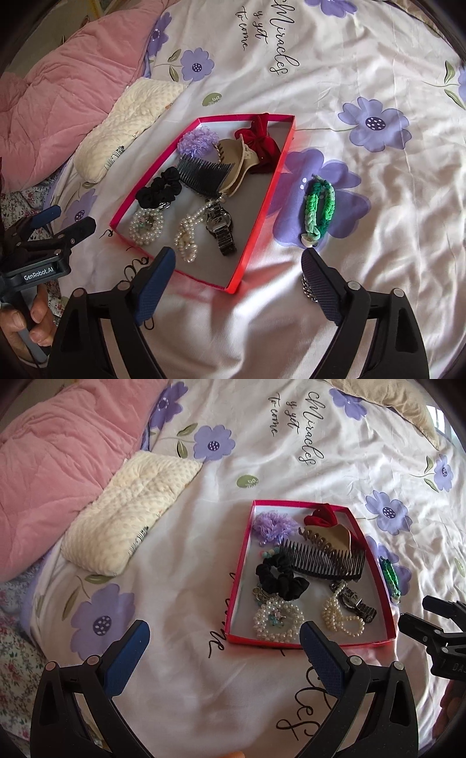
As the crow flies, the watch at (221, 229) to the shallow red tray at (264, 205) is 54 millimeters.
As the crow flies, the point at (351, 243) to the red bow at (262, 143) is 181 millimeters.
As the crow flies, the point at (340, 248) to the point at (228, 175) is 155 millimeters.
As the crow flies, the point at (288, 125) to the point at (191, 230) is 231 millimeters.
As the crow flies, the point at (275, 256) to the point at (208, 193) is 110 millimeters.
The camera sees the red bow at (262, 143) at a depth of 253 millimeters.
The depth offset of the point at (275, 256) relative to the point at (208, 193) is -48 millimeters.
